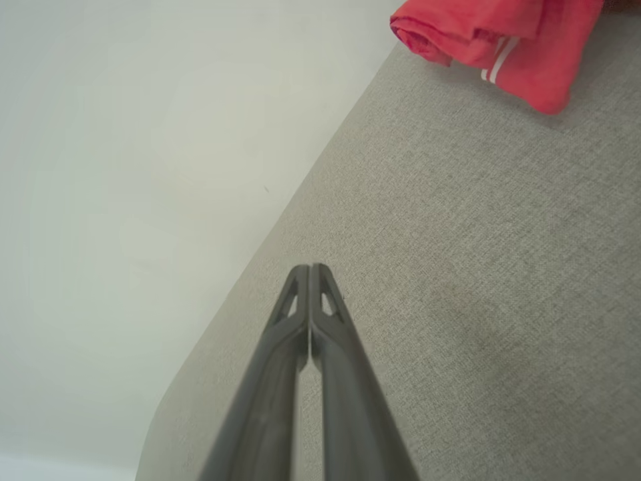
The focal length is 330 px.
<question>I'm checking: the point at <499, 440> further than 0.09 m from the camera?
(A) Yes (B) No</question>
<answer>A</answer>
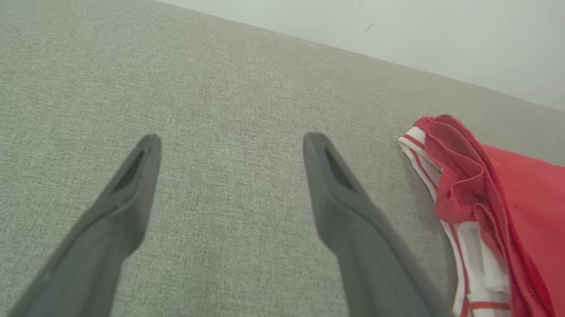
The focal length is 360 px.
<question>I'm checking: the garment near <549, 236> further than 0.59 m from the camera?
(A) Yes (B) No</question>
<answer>B</answer>
